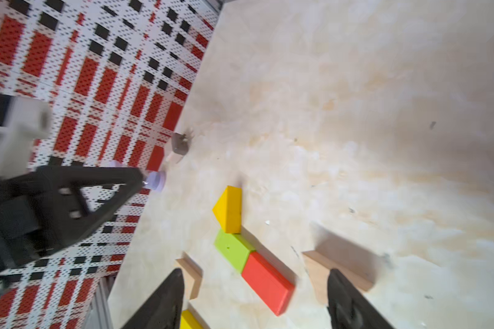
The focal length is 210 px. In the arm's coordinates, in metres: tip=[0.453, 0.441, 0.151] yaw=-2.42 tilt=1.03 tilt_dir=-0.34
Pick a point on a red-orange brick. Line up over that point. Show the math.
Red-orange brick: pixel (267, 285)
Spot straight below the gripper: (341, 270)
Gap right in the picture ≈ -0.078 m
Gap up in the picture ≈ -0.017 m
Picture right, in the arm's axes = (cos(yaw), sin(yaw)) = (cos(-2.42), sin(-2.42)) = (-0.751, -0.661)
Picture up, in the arm's axes = (-sin(yaw), cos(yaw)) = (0.661, -0.751)
Move = gap right * picture right + gap up * picture up = -0.078 * (-0.751, -0.661) + (-0.017) * (0.661, -0.751) = (0.047, 0.064) m
New position = tip + move = (0.453, 0.441) + (0.047, 0.064) = (0.500, 0.505) m
Length of the move = sqrt(0.047^2 + 0.064^2) = 0.079 m
Lined up to begin with (within 0.02 m)? 0.079 >= 0.02, so no
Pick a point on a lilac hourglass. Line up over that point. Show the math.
Lilac hourglass: pixel (158, 179)
Spot straight below the gripper: (341, 270)
Gap right in the picture ≈ -0.352 m
Gap up in the picture ≈ 0.148 m
Picture right, in the arm's axes = (cos(yaw), sin(yaw)) = (cos(-2.42), sin(-2.42)) = (-0.751, -0.661)
Picture up, in the arm's axes = (-sin(yaw), cos(yaw)) = (0.661, -0.751)
Move = gap right * picture right + gap up * picture up = -0.352 * (-0.751, -0.661) + 0.148 * (0.661, -0.751) = (0.362, 0.122) m
New position = tip + move = (0.453, 0.441) + (0.362, 0.122) = (0.815, 0.563) m
Length of the move = sqrt(0.362^2 + 0.122^2) = 0.382 m
Lined up to begin with (within 0.02 m)? 0.382 >= 0.02, so no
